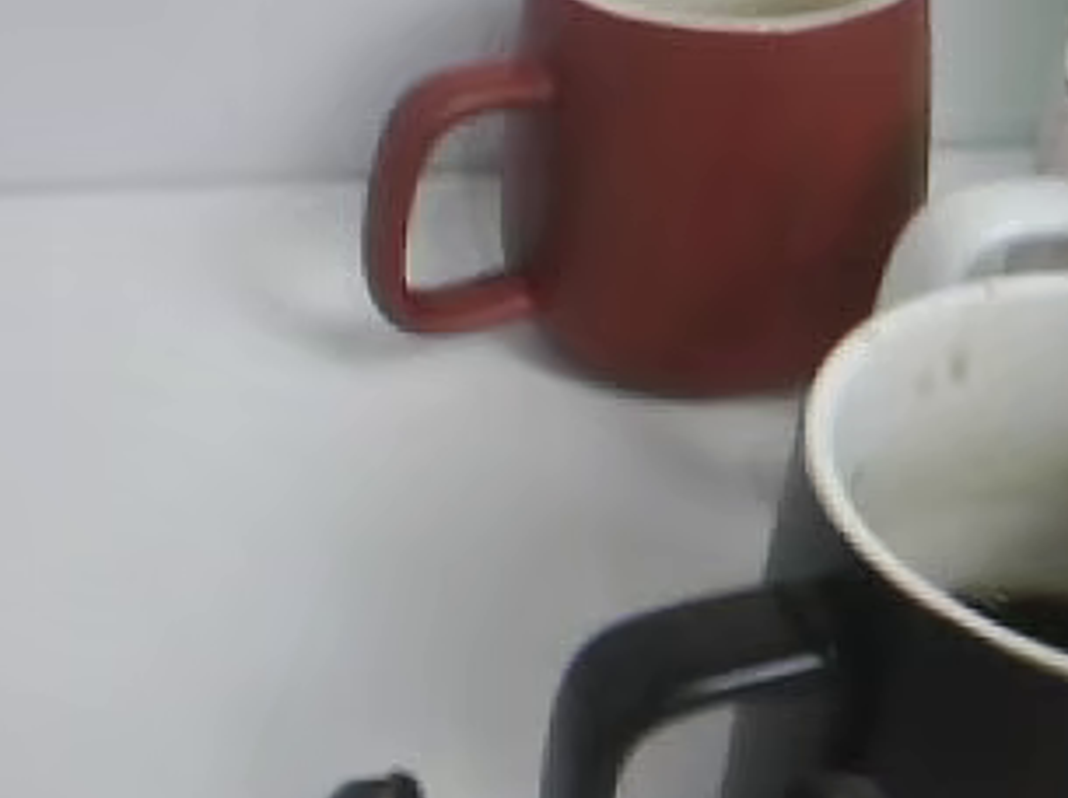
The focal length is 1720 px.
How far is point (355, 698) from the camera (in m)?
0.284
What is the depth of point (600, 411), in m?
0.353
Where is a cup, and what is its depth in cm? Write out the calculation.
Pixel: (712, 82)
Opposite edges: (444, 70), (923, 190)
Size in the image = √((923 - 444)² + (190 - 70)²) = 494 px
Physical size ≈ 9.9 cm
Depth = focal length · physical size / size in the image = 1720 · 9.9 / 494 = 34.5 cm
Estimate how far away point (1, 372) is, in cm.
36.2
